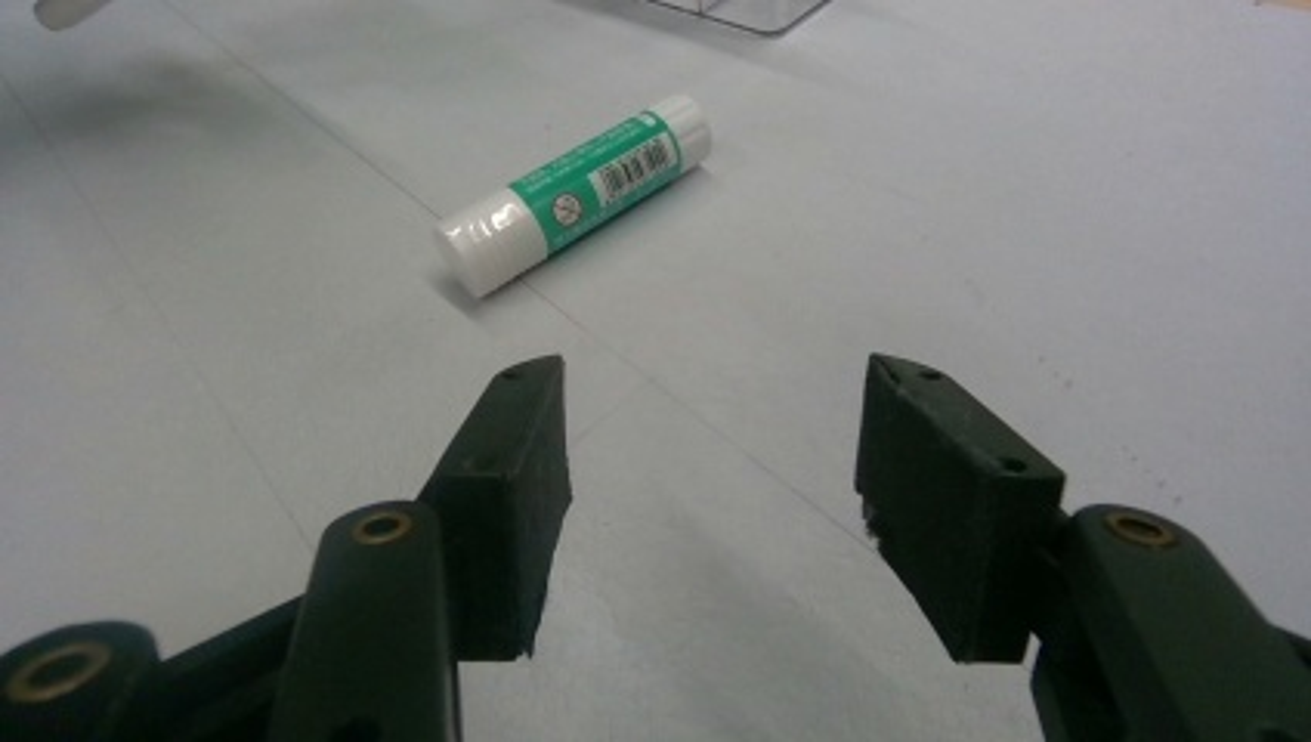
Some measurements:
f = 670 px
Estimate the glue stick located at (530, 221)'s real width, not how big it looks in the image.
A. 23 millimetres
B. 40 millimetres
A
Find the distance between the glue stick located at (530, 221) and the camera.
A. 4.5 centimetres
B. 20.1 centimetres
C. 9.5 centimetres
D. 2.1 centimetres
B
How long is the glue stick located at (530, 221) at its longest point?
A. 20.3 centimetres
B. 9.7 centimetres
B
